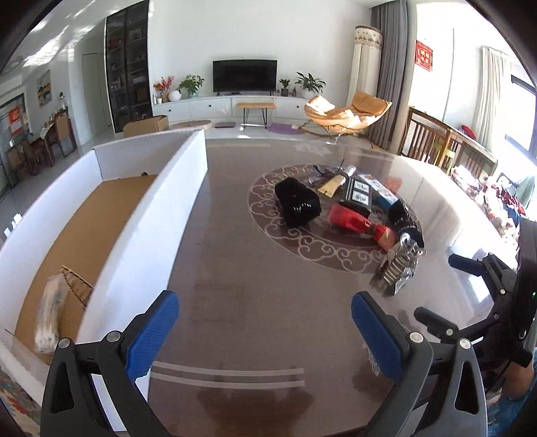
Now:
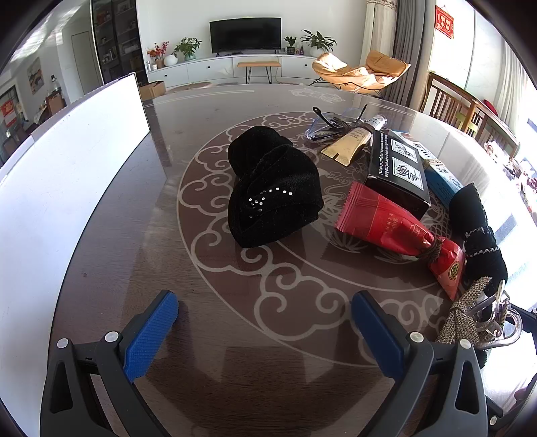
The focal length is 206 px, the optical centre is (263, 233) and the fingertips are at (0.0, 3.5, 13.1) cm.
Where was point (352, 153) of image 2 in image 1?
[334, 190]
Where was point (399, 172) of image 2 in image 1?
[355, 198]
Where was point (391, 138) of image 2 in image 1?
[355, 180]
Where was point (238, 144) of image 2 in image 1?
[280, 187]
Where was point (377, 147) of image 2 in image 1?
[347, 186]
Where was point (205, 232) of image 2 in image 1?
[270, 224]
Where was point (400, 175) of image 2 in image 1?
[356, 199]
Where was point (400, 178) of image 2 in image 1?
[356, 200]
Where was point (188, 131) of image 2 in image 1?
[239, 175]
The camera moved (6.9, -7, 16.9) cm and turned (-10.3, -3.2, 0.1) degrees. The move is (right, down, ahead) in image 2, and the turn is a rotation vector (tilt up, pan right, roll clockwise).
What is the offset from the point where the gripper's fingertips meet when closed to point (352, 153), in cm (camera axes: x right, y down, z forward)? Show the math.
Match in image 1: (334, 190)
Lens distortion: too large to triangulate
Estimated depth ≈ 19.5 cm
Right of the camera ≈ 9.6 cm
Down from the camera ≈ -8.6 cm
Offset = (right, down, depth) − fingertips = (9.6, -8.6, 19.5) − (0.0, 3.5, 13.1) = (9.6, -12.1, 6.4) cm
If I closed now, would that point be between the fingertips? no
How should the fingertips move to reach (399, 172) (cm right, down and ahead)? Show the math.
Match in image 1: (355, 198)
Lens distortion: too large to triangulate
Estimated depth ≈ 14.0 cm
Right of the camera ≈ 11.4 cm
Down from the camera ≈ -5.1 cm
Offset = (right, down, depth) − fingertips = (11.4, -5.1, 14.0) − (0.0, 3.5, 13.1) = (11.4, -8.6, 0.9) cm
If I closed now, would that point be between the fingertips? no
